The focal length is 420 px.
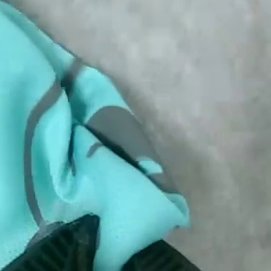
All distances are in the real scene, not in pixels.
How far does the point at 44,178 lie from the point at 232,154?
0.078m

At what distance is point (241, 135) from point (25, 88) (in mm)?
89

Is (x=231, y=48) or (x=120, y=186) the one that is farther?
(x=231, y=48)

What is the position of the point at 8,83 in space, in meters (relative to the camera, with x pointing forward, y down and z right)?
(0.128, -0.016, -0.039)

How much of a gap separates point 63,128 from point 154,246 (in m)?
0.047

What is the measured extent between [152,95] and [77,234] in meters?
0.062

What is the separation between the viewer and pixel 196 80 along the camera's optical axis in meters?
0.160

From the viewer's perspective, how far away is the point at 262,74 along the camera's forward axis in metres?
0.169

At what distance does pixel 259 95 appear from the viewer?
170mm

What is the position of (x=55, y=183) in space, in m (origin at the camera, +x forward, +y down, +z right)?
(0.133, 0.015, -0.026)

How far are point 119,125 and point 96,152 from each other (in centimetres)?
1.2

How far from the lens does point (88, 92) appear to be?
0.138 m

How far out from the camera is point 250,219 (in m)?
0.180

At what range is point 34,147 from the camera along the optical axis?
0.134 metres

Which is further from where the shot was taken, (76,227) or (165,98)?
(165,98)

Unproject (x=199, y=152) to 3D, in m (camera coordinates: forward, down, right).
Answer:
(0.166, 0.007, 0.025)

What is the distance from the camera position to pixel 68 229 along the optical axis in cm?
11.9

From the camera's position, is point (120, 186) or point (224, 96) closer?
point (120, 186)

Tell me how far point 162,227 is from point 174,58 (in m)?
0.067

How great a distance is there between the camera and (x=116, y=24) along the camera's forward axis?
0.481 feet

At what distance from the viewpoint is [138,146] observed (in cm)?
13.3
